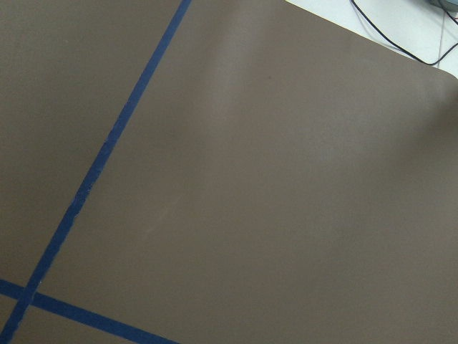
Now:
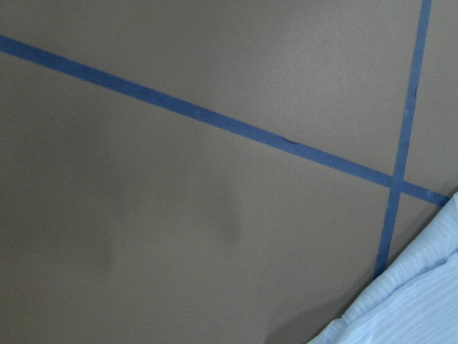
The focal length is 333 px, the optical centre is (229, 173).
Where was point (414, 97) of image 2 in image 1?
out of view
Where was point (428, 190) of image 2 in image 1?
out of view
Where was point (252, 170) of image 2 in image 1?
out of view
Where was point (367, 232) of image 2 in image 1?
out of view
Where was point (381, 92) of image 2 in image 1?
out of view
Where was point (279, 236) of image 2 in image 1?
out of view
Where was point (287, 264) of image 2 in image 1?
out of view
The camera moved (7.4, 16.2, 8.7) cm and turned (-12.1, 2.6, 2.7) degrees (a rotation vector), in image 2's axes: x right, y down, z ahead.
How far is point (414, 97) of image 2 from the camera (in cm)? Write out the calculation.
In image 1: out of view, so can't triangulate
Depth by eye ≈ 26.7 cm
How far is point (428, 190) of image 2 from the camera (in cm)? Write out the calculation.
In image 1: out of view, so can't triangulate
Depth by eye ≈ 26.0 cm
